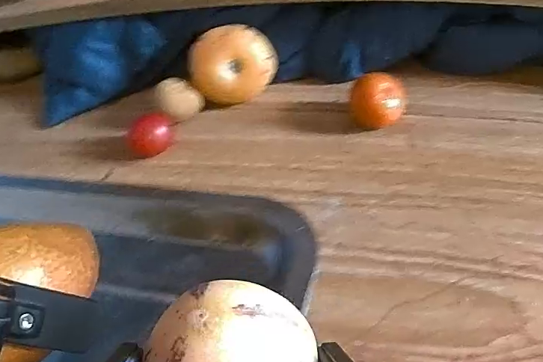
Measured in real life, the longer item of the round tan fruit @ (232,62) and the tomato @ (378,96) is the round tan fruit.
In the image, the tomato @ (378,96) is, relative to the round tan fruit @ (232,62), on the right.
